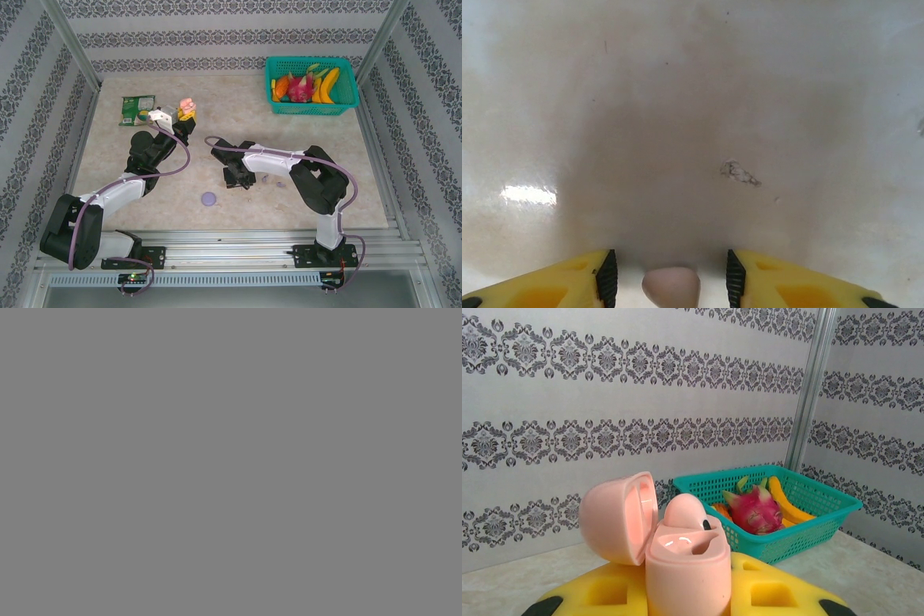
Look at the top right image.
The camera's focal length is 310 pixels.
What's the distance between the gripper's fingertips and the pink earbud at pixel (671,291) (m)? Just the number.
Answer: 0.008
